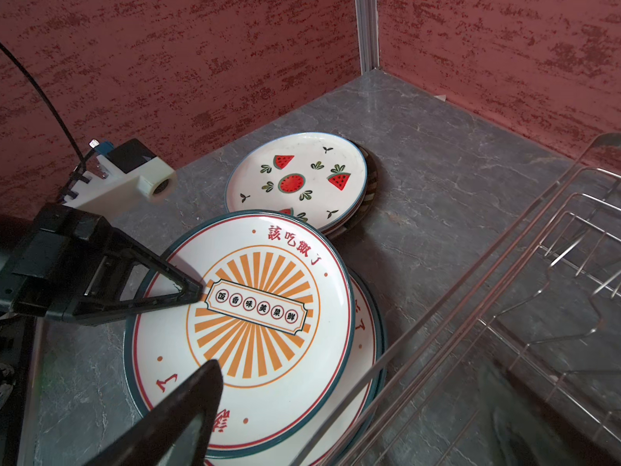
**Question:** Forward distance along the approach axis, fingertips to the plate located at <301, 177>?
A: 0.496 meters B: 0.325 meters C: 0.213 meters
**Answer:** B

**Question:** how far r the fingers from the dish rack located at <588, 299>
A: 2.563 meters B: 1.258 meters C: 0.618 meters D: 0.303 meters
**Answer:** D

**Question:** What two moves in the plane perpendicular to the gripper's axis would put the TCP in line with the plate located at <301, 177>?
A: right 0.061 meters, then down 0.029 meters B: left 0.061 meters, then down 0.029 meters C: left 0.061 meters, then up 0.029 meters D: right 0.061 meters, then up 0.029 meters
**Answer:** B

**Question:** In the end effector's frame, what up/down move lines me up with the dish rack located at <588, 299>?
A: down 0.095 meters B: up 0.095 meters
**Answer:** A

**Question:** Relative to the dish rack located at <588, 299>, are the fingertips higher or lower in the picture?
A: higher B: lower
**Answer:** B

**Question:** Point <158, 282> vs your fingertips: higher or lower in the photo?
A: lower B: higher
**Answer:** B

